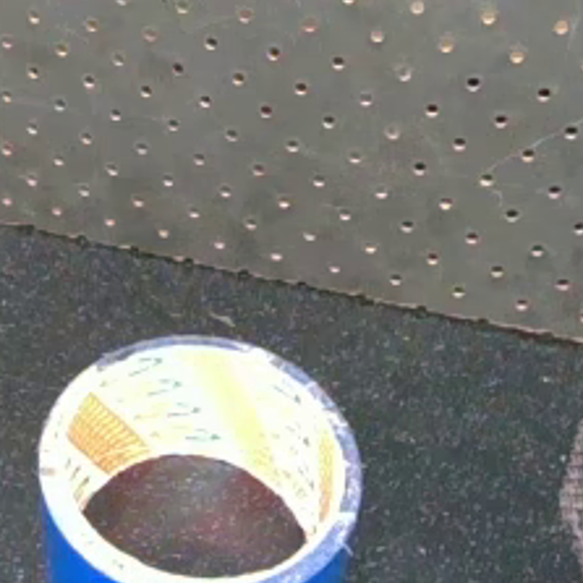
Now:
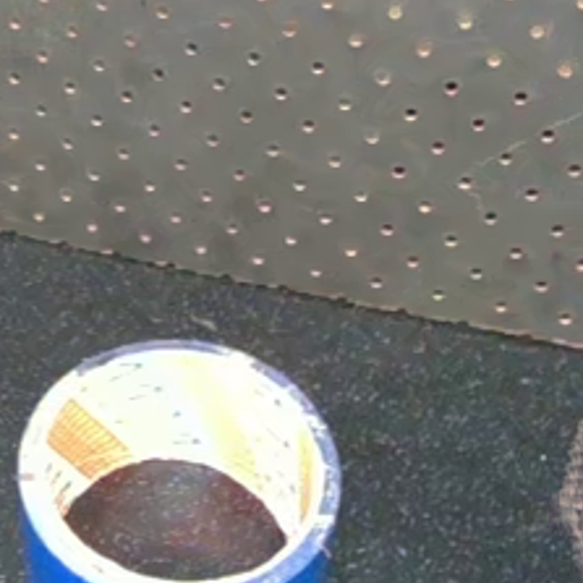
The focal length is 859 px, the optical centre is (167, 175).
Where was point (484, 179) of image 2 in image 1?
[506, 176]
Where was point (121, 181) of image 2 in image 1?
[139, 176]
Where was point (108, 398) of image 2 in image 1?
[127, 393]
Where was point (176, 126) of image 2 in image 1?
[195, 121]
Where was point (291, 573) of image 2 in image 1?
[312, 571]
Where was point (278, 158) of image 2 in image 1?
[298, 154]
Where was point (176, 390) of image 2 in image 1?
[195, 386]
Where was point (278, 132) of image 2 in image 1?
[298, 127]
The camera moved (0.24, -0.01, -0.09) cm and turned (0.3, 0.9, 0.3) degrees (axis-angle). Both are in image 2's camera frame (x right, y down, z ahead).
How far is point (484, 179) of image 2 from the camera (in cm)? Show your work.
Match in image 1: (506, 176)
Lens distortion: small
With the camera's turn undone = (506, 176) rotated by (-0.3, -0.9, -0.3) degrees = (491, 179)
Shift in x = 491 − 484 = 7 px, too small to triangulate
Depth ≈ 33.7 cm
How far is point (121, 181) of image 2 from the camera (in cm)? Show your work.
Match in image 1: (139, 176)
Lens distortion: small
With the camera's turn undone = (139, 176) rotated by (-0.3, -0.9, -0.3) degrees = (126, 181)
Shift in x = 126 − 121 = 5 px, too small to triangulate
Depth ≈ 38.2 cm
